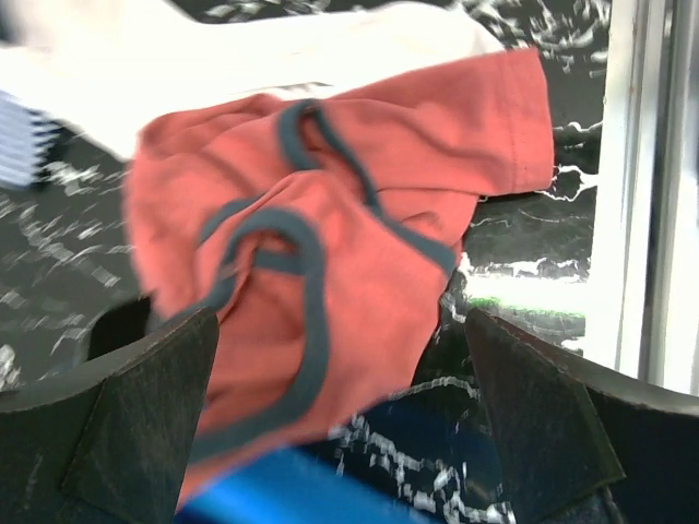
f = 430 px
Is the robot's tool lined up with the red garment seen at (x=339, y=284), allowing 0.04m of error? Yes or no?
no
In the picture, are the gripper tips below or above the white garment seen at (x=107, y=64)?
below
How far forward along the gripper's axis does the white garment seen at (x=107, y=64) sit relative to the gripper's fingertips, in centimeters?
24.5
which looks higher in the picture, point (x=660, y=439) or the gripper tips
the gripper tips
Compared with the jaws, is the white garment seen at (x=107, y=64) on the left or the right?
left
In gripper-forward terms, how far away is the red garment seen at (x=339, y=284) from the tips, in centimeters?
6.9
